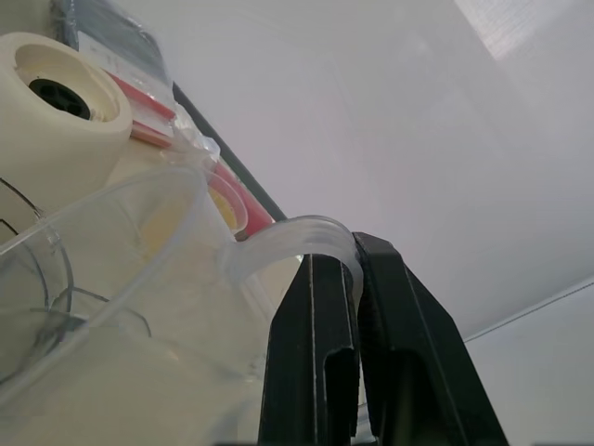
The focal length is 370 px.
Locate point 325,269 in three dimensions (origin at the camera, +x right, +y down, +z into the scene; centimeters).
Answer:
(0.6, 0.9, 7.6)

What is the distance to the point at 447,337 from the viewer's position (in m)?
0.061

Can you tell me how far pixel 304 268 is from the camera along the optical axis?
0.256ft

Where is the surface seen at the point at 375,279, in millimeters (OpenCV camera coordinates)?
(16, 11, 72)

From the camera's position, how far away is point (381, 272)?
74 millimetres

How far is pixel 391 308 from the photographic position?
63 millimetres

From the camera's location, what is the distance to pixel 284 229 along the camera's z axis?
0.264ft

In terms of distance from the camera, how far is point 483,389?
2.26 inches

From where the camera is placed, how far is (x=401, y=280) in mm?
72

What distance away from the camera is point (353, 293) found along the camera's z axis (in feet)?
0.248

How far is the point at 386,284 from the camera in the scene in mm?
70

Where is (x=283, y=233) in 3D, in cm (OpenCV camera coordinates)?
(-0.2, 0.2, 8.0)
